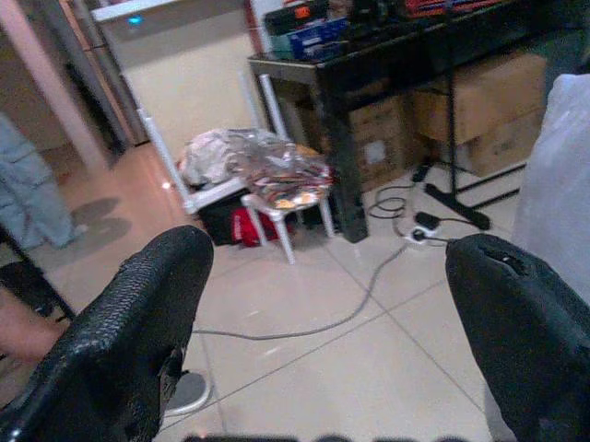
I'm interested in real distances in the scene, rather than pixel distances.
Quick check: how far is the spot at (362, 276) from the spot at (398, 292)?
0.14 metres
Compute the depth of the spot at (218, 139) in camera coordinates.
1.51 metres
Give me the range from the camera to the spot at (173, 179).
1.43 metres
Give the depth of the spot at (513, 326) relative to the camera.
0.07 metres
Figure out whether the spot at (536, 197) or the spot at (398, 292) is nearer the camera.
the spot at (536, 197)
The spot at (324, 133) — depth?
1.25 metres
